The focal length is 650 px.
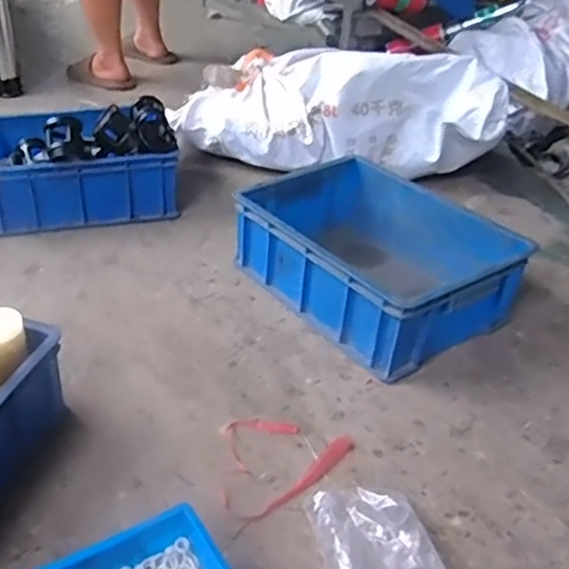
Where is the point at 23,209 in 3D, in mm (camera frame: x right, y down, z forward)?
(-522, -149, 1239)

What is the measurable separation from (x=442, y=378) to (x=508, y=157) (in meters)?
0.841

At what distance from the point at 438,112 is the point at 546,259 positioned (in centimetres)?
38.0

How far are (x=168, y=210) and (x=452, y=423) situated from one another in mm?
711

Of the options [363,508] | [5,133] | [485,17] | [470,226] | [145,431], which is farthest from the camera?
[485,17]

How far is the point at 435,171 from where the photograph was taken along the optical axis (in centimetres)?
152.0

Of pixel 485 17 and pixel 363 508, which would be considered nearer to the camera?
pixel 363 508

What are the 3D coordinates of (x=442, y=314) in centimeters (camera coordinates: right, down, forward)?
(21.7, 4.4, 96.8)

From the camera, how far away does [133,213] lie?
4.354 feet

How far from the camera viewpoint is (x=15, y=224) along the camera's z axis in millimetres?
1241

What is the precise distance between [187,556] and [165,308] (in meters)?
0.481

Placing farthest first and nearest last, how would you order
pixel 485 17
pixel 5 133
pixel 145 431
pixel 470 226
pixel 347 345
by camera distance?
pixel 485 17 > pixel 5 133 > pixel 470 226 > pixel 347 345 > pixel 145 431

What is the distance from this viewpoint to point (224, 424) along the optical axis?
0.881m

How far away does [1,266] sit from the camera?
1.169 m

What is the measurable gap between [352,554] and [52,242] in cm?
83.1

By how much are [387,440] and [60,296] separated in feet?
1.912

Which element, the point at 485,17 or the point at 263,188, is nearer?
the point at 263,188

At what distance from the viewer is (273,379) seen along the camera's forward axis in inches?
37.98

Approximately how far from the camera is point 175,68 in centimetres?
217.5

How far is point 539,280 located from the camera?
126.9 centimetres

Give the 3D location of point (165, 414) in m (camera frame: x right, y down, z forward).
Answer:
(-0.169, 0.182, 0.887)

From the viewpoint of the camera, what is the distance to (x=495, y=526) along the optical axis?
796 millimetres
